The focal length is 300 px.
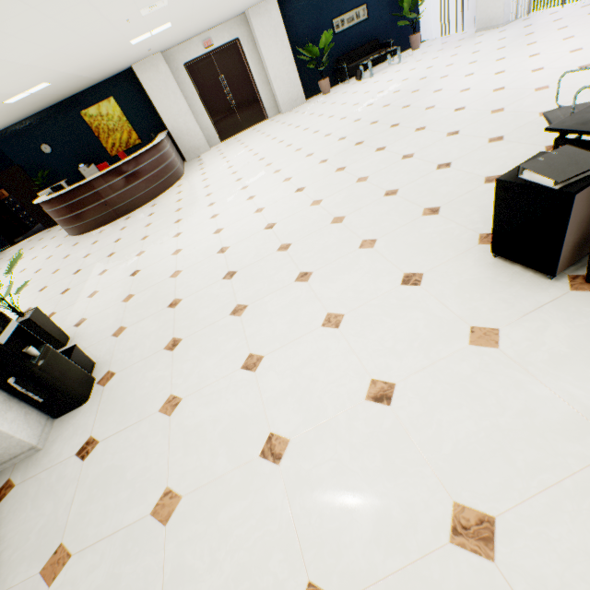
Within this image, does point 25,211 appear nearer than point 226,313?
No

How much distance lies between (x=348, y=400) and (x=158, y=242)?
4857mm

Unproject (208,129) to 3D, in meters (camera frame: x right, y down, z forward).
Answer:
(-3.20, -6.14, 10.95)

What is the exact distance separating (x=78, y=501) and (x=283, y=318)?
197 centimetres

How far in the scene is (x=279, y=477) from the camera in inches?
67.2

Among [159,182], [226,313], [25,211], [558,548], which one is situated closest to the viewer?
[558,548]

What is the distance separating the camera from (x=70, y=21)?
13.0 feet

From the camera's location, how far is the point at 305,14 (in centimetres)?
1002

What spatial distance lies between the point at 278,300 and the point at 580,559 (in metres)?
2.38

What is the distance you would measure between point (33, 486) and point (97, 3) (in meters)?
5.48

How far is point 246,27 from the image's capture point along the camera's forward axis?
31.9ft

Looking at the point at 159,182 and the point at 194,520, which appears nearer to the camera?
the point at 194,520

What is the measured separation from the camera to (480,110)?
4586 mm

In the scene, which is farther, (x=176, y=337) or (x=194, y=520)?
(x=176, y=337)

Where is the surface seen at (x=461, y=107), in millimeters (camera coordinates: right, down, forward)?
(2800, -3157, 4965)

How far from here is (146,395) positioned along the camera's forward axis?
2596mm

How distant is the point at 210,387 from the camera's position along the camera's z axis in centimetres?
240

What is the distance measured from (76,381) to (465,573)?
321 centimetres

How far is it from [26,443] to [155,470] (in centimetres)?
140

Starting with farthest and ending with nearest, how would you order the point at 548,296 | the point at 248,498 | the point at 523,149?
1. the point at 523,149
2. the point at 548,296
3. the point at 248,498

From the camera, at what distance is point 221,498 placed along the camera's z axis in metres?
1.74

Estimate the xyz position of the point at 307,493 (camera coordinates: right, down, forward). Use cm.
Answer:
(7, 107, 159)

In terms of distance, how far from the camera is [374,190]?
12.8 feet
